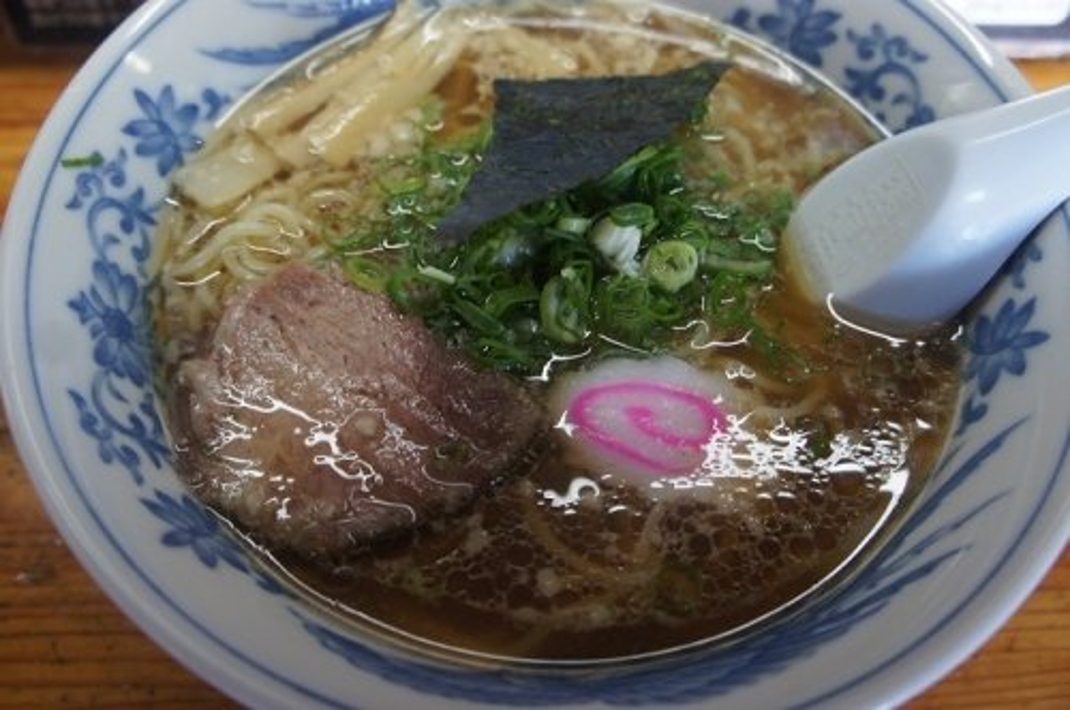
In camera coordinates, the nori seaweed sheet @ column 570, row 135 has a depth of 353 mm.
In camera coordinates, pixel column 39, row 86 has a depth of 429 mm.
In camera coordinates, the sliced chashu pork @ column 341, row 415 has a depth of 329 mm.
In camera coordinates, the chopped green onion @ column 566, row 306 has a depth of 340 mm.
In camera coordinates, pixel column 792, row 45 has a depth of 407 mm.
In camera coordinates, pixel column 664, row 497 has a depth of 330 mm.
